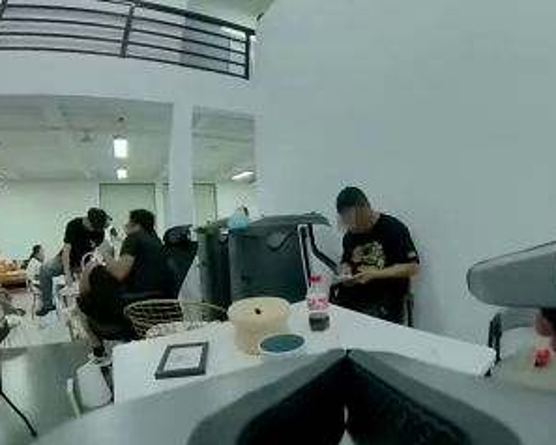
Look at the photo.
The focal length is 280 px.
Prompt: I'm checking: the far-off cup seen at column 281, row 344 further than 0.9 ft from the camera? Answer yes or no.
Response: Yes.

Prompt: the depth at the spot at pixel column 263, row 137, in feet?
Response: Approx. 10 ft.

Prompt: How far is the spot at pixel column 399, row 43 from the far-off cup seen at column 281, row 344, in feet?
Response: Approx. 6 ft.

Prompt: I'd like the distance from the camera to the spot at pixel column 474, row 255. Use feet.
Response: Approx. 4 ft.

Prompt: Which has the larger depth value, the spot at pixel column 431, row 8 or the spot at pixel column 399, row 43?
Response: The spot at pixel column 399, row 43.

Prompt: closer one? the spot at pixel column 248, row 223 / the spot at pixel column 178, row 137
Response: The spot at pixel column 248, row 223.

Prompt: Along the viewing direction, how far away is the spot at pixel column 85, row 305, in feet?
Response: Approx. 5 ft.

